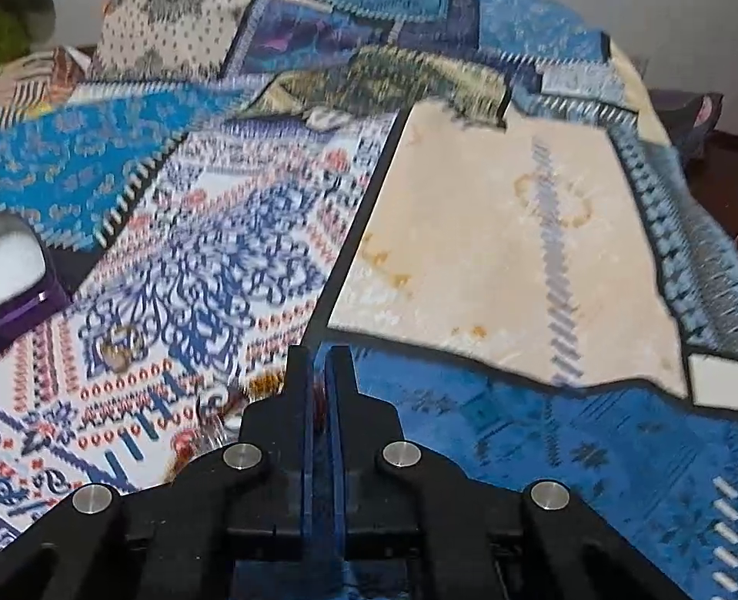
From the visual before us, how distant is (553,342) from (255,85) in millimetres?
394

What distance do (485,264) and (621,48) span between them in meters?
1.586

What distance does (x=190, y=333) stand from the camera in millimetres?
177

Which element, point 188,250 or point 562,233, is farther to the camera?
point 562,233

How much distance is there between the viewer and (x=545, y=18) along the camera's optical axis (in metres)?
0.583

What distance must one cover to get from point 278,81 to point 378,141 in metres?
0.233

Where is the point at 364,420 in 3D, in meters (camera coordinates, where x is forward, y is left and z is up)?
(0.095, 0.001, -0.024)

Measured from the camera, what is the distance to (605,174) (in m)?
0.299

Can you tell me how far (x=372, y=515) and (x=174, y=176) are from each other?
287 millimetres

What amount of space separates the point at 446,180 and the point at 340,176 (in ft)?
0.202

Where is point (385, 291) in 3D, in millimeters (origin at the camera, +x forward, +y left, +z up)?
(197, -7, 3)

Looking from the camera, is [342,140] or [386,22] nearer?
[342,140]

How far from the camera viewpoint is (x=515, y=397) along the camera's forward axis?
166mm

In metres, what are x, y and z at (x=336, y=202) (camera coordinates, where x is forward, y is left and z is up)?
(0.232, 0.016, 0.048)

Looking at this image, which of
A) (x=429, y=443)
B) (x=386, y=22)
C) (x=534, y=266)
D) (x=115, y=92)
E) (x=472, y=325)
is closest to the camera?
(x=429, y=443)

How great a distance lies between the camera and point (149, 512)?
6.7 centimetres

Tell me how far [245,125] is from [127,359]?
0.734 ft

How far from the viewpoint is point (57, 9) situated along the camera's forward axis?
3.940 ft

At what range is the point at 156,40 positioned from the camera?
20.17 inches

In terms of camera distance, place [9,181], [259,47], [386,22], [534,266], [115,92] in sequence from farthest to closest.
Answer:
[386,22]
[259,47]
[115,92]
[9,181]
[534,266]

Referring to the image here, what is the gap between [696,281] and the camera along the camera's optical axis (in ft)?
0.758

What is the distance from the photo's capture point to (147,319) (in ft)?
0.593

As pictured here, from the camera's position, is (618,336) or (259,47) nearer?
(618,336)
